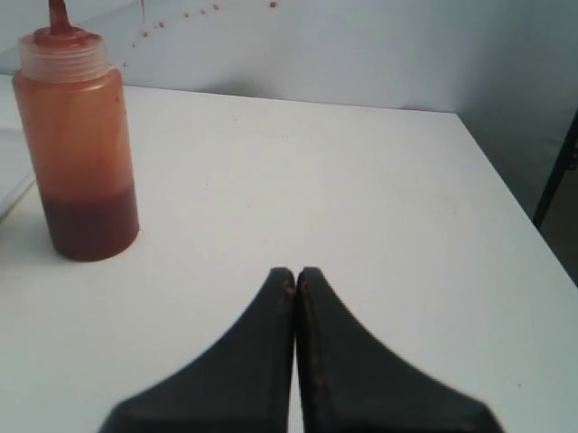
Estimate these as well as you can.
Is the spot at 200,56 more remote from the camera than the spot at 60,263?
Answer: Yes.
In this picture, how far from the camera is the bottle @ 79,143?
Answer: Around 31.9 cm.
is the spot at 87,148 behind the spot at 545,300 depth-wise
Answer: No.
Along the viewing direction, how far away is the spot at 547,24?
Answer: Around 62.7 cm.
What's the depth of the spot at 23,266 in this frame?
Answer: Around 36.3 cm.
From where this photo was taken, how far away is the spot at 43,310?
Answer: Around 32.8 cm.
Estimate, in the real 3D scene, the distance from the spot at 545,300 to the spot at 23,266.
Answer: Around 43.4 cm.
